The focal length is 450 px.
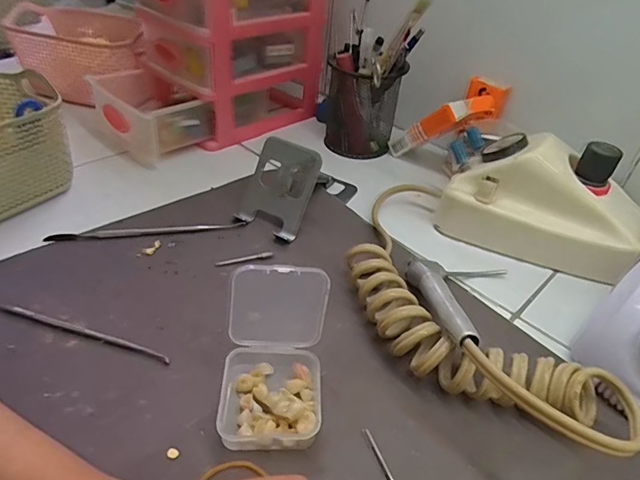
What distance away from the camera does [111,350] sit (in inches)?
11.20

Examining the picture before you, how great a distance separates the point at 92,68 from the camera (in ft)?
1.69

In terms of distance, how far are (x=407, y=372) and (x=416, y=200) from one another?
21.9 centimetres

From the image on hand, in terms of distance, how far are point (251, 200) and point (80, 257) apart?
14.6 centimetres

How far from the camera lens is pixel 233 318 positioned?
0.26 meters

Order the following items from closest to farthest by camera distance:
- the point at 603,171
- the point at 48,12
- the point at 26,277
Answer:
the point at 26,277 → the point at 603,171 → the point at 48,12

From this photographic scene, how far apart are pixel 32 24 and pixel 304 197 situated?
43.9 centimetres

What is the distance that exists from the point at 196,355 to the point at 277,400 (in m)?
0.07

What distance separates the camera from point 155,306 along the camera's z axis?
0.31 metres

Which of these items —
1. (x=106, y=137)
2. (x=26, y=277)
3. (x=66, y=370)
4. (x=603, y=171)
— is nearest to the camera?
(x=66, y=370)

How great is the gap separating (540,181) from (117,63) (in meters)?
0.46

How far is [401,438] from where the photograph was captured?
0.26 metres

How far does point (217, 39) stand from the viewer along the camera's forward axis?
0.43 m

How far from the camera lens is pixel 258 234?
387 millimetres

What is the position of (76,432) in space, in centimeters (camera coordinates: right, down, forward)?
(-13.2, 10.5, 24.4)

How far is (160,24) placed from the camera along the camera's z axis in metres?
0.47

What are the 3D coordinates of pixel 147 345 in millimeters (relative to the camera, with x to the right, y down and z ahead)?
(-110, 68, 288)

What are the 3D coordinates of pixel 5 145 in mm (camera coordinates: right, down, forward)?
(-241, -72, 344)

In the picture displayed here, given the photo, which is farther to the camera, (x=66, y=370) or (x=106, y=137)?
(x=106, y=137)

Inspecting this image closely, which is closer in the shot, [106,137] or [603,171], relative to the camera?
[603,171]

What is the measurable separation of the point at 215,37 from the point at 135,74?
0.15m

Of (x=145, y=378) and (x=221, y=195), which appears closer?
(x=145, y=378)

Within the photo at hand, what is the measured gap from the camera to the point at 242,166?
459mm
